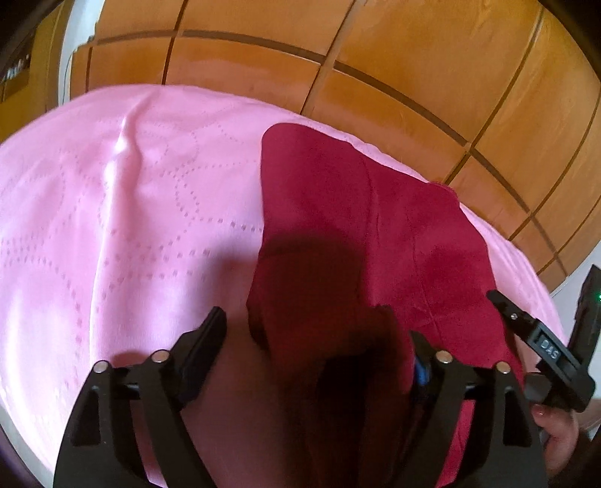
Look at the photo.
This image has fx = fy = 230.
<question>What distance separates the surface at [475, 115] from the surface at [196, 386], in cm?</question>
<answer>61.6</answer>
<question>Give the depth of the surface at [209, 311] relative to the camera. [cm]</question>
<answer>11.1</answer>
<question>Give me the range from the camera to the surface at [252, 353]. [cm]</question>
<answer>10.5</answer>
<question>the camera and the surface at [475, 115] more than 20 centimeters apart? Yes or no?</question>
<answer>Yes.</answer>
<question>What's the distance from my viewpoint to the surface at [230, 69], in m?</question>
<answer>0.360</answer>
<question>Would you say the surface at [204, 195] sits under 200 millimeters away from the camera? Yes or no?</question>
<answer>Yes.</answer>
